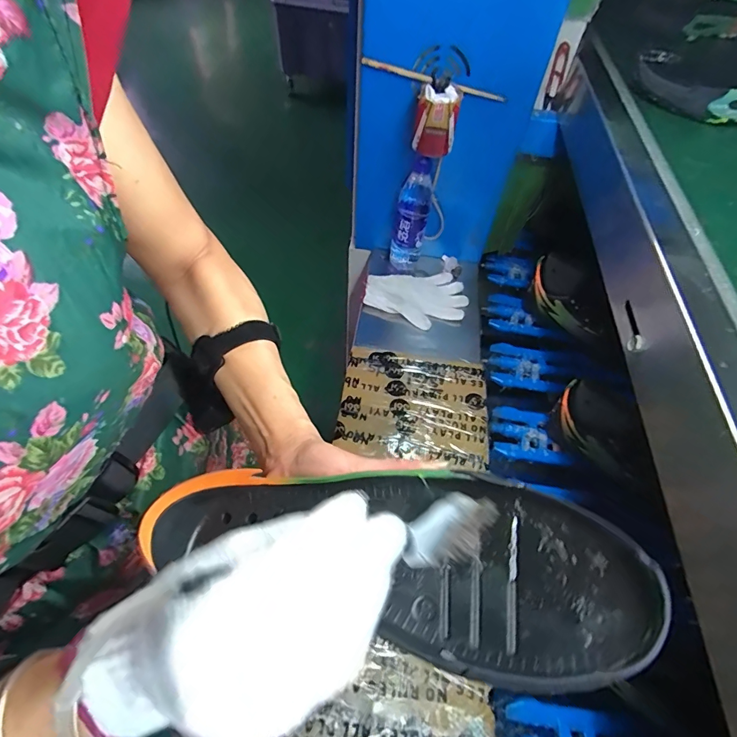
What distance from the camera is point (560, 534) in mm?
231

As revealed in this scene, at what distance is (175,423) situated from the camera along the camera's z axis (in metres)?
0.379

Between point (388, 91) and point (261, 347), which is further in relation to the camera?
point (388, 91)

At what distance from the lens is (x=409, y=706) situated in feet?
1.567

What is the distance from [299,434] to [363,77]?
636mm

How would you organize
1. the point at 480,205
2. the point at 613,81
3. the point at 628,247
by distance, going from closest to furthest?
the point at 628,247 < the point at 613,81 < the point at 480,205

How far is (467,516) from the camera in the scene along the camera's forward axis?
242 mm

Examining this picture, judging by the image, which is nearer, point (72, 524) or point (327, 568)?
point (327, 568)

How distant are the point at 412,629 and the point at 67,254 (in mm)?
255

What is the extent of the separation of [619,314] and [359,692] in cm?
50.1

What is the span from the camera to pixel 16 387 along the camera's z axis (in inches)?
7.23

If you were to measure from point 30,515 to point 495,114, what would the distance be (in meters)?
0.841

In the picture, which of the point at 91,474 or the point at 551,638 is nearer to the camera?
the point at 551,638

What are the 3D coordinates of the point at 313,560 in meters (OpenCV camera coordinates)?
(-0.027, 0.095, 0.208)

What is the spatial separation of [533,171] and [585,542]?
0.721m

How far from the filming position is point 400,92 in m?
0.674

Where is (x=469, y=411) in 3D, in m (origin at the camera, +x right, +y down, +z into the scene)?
(0.170, 0.071, 0.707)

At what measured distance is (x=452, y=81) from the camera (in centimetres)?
64.4

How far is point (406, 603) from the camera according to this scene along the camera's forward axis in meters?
0.236

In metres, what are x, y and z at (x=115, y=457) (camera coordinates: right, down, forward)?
(-0.187, 0.066, 0.312)

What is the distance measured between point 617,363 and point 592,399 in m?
0.191

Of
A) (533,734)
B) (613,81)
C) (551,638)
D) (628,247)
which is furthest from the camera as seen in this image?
(613,81)

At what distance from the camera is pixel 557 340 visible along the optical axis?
840 millimetres
